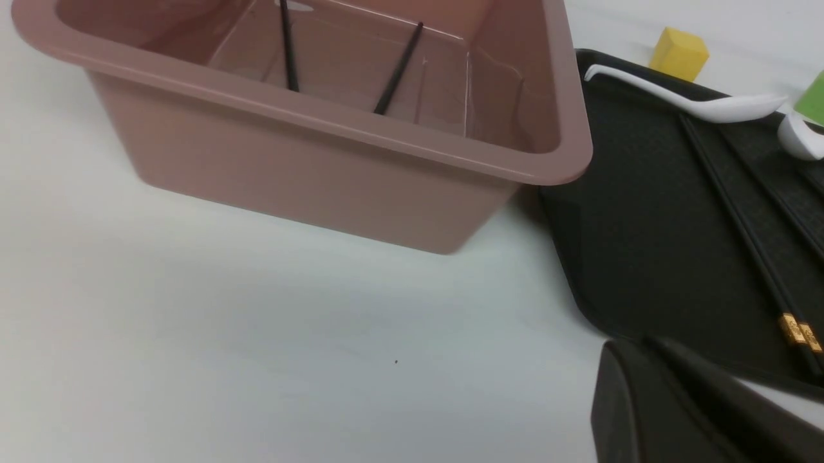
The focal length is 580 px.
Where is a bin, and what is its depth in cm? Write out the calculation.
Position in the image: (290, 161)
Edge pixels: (114, 127), (589, 127)
Size in the image = 589 - 114 = 475 px
Real size ≈ 20.0 cm
Depth = focal length * real size / size in the image = 580 * 20.0 / 475 = 24.4 cm
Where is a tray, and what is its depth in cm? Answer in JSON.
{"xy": [643, 244], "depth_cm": 33.9}
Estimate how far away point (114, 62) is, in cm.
20.1
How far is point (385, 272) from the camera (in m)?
0.283
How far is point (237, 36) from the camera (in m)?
0.394
